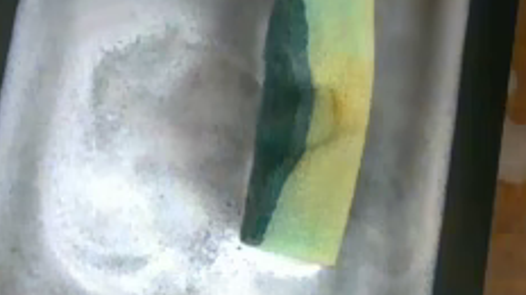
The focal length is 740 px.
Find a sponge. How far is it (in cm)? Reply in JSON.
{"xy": [318, 30], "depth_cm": 24.3}
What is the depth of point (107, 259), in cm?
27.1
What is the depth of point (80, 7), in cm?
27.6
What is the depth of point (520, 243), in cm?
30.5
